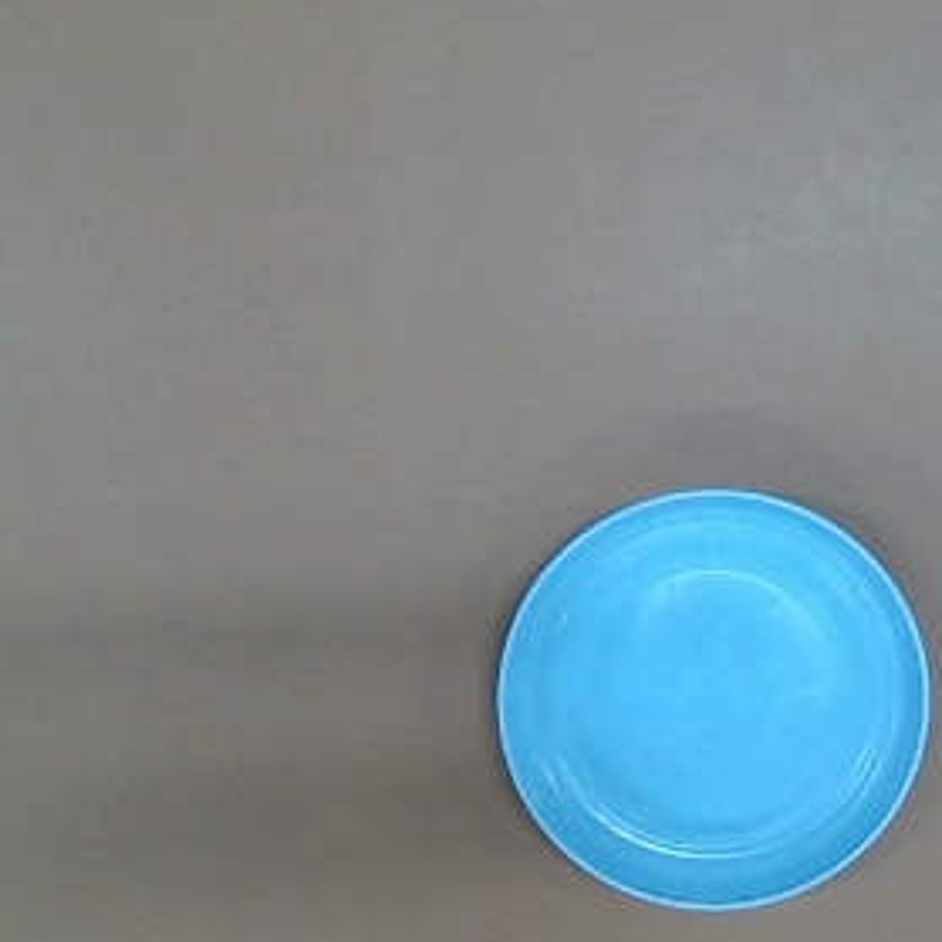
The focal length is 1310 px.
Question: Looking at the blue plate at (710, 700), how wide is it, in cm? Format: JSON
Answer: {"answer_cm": 19.7}

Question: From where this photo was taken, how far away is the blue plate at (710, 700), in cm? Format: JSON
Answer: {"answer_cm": 61.4}

